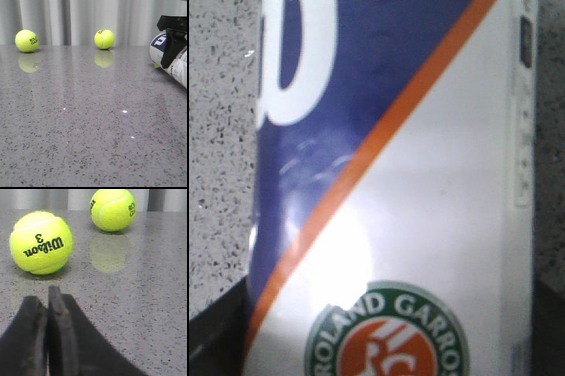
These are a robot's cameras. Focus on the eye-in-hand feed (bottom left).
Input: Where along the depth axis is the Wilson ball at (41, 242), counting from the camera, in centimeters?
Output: The Wilson ball at (41, 242) sits 36.4 cm from the camera.
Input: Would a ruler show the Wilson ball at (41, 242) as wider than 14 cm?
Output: no
